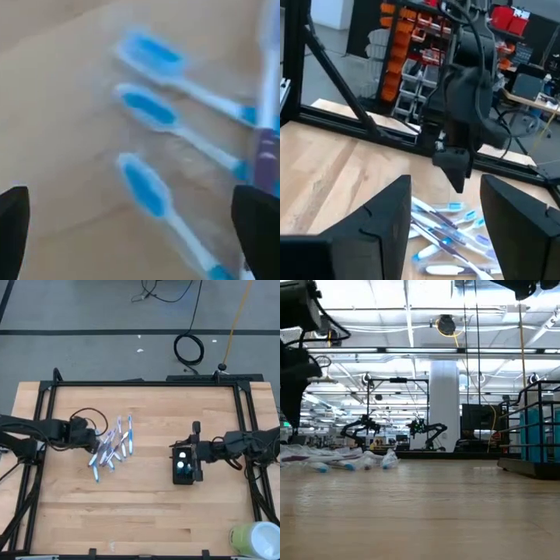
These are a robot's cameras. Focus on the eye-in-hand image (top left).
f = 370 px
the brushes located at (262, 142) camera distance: 7 inches
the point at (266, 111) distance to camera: 7 inches
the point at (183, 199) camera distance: 7 inches
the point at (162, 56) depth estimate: 7 inches
